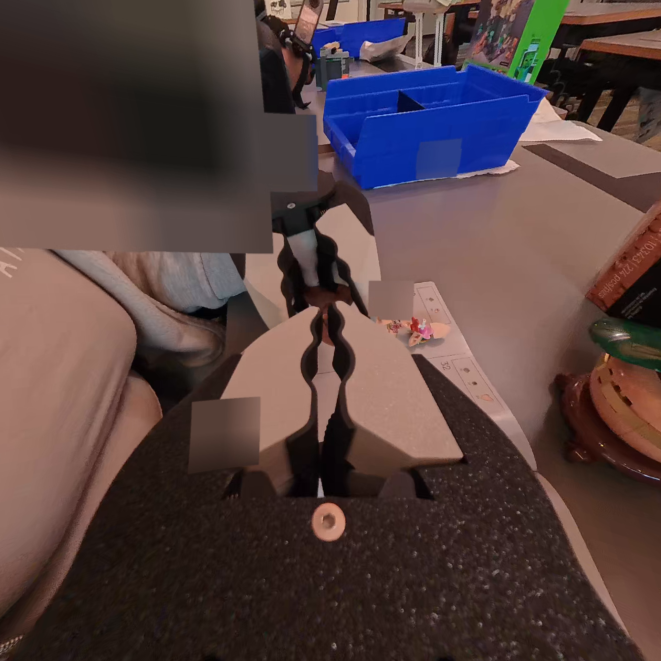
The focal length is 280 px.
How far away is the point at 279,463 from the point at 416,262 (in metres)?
0.314

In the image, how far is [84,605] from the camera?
4.3 cm

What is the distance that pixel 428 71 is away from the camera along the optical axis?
0.505 m

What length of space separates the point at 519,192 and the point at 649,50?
5.513 feet

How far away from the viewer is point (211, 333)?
1.094 feet

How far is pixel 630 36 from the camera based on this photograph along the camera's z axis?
1431 millimetres

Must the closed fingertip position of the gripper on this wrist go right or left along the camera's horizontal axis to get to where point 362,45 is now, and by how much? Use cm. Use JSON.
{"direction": "right", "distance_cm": 12.7}

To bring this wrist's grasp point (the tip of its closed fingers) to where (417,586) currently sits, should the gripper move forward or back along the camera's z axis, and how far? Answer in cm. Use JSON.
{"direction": "back", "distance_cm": 10.1}

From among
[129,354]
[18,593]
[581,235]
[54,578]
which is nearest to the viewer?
[18,593]

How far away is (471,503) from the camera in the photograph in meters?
0.056

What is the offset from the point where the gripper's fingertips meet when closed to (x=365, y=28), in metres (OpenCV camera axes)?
(0.144, -1.208, 0.974)

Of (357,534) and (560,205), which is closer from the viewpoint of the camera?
(357,534)

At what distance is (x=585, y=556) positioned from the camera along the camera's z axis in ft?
0.513

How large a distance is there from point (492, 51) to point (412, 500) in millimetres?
1034

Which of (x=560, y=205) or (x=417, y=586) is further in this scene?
(x=560, y=205)

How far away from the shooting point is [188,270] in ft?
0.952

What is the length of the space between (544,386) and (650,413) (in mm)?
84

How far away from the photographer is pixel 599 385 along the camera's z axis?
0.171 metres

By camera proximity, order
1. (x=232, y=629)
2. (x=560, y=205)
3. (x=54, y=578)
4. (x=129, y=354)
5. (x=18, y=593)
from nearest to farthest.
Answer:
(x=232, y=629) → (x=18, y=593) → (x=54, y=578) → (x=129, y=354) → (x=560, y=205)

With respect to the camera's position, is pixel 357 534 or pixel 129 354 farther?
pixel 129 354

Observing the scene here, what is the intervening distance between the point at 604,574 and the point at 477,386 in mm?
121

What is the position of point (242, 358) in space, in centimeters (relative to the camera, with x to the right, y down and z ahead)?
(-3.0, 1.0, 9.4)

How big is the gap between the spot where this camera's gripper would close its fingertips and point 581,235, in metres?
0.397

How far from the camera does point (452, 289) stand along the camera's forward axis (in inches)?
11.93

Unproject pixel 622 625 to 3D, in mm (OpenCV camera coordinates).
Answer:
(149, 151, 142)

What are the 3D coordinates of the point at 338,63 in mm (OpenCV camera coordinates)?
(22, -757, 786)

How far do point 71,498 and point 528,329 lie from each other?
370mm
